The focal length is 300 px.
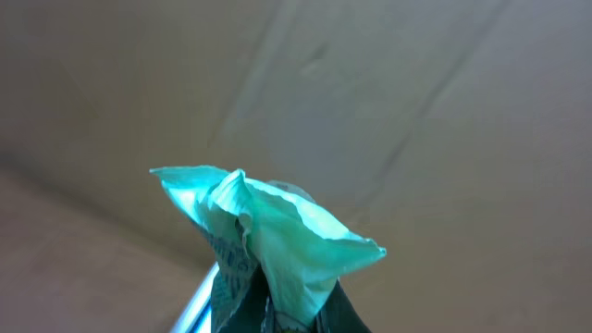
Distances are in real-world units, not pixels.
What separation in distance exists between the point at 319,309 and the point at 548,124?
0.276 metres

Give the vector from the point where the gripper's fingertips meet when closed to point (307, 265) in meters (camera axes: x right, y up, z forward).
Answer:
(0.004, 0.010, -0.022)

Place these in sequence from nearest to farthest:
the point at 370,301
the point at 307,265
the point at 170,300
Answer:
the point at 307,265 → the point at 170,300 → the point at 370,301

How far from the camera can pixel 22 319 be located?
0.653 feet

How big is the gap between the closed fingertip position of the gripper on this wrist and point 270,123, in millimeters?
184

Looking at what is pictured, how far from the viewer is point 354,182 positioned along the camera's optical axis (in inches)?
10.74

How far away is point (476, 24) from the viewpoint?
22.3cm

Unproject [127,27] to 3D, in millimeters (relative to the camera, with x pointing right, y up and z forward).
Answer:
(-139, 115, 249)

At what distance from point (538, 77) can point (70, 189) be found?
431 millimetres

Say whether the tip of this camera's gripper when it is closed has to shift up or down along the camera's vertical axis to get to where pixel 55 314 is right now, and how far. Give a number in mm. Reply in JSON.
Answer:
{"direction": "down", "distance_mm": 70}

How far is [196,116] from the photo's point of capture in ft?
0.875

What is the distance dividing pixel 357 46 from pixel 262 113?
9.5 centimetres

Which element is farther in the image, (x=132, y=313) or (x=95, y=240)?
(x=95, y=240)

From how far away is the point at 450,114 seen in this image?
246 millimetres

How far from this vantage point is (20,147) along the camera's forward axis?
292 mm

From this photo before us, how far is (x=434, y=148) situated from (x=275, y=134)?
0.138 metres

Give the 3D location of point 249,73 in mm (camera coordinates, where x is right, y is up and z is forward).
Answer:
(-37, 77, 251)

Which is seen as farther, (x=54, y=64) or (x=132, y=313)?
(x=54, y=64)

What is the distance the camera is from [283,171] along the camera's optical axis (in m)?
0.276

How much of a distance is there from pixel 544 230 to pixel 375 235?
5.98 inches

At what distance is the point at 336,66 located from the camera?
0.795 ft

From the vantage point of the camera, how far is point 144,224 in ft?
0.995

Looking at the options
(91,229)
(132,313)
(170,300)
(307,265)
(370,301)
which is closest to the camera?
(307,265)

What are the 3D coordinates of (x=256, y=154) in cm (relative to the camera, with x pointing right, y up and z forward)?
(-3.3, 0.9, 27.3)

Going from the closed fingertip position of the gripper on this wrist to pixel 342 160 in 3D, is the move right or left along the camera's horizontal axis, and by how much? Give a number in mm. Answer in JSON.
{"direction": "right", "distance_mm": 44}

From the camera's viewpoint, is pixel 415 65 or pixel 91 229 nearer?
pixel 415 65

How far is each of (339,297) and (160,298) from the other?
9.48 inches
